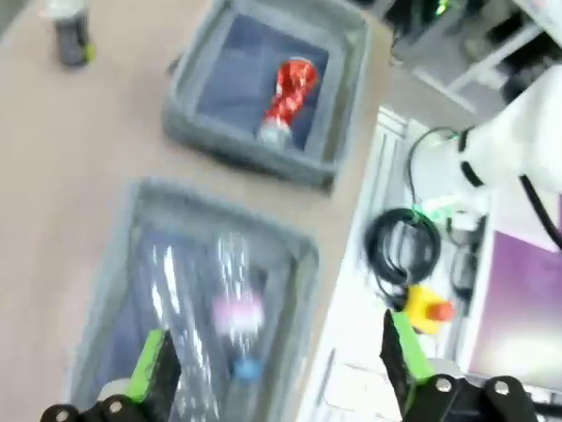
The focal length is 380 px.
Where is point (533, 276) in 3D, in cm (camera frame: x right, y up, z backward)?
(57.4, -13.8, -70.9)

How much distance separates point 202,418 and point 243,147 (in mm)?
324

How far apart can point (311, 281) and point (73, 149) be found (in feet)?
1.10

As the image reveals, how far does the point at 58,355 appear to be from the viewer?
14.14 inches

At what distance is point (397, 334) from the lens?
0.12 meters

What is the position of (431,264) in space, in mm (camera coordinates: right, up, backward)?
(297, -103, -694)

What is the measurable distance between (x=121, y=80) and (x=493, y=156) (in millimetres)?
581

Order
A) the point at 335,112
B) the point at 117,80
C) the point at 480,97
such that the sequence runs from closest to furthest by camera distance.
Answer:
the point at 117,80 → the point at 335,112 → the point at 480,97

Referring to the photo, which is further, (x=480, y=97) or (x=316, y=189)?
(x=480, y=97)

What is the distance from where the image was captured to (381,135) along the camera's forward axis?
0.76 metres

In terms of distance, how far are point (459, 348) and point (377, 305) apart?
219mm

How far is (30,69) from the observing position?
420mm

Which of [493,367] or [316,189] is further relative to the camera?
[493,367]

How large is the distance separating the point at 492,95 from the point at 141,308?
7.845 ft

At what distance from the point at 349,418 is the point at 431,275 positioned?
322 millimetres

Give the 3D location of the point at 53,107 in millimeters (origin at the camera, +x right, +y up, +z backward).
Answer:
(-298, 142, -422)

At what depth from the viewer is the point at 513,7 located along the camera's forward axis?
159.2 centimetres

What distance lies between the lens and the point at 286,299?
0.45 m

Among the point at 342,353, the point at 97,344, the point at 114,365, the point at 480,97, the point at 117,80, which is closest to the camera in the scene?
the point at 97,344

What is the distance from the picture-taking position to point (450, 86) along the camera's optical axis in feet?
6.21

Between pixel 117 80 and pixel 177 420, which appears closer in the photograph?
pixel 177 420

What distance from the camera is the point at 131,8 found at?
1.607 ft

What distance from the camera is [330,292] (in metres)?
0.50
